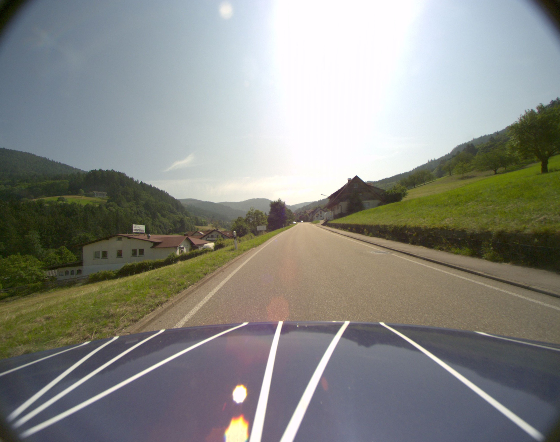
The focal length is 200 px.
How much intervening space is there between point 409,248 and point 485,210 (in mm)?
3115

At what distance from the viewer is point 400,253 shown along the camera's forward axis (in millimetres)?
8705

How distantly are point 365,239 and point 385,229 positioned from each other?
170 cm

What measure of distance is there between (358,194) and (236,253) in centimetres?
4792

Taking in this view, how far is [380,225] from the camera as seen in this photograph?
46.4 ft

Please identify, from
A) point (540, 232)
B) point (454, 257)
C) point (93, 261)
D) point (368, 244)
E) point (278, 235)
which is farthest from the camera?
point (93, 261)

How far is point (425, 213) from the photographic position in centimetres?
1112

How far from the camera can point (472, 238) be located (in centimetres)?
686

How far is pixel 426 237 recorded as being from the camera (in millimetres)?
9096

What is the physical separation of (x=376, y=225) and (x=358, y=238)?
162cm

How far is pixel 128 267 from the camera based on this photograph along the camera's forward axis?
3030 cm

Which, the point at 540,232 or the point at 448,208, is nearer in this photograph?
the point at 540,232

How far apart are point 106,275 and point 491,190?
42856 millimetres

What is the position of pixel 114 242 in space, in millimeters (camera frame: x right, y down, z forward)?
(-31149, 3667, 36812)

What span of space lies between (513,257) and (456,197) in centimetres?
680

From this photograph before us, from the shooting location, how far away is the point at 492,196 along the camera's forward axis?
8378 mm

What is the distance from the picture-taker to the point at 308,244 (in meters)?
13.8

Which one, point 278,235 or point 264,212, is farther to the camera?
point 264,212

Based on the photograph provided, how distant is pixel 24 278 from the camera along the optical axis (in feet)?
114

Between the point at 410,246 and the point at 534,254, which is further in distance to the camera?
the point at 410,246

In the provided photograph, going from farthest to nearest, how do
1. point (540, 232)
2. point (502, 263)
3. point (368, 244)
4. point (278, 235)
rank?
point (278, 235)
point (368, 244)
point (502, 263)
point (540, 232)

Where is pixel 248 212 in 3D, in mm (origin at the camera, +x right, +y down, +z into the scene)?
(-8595, -2880, 51298)

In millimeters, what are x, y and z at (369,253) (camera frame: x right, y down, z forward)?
(4227, 1447, 9387)
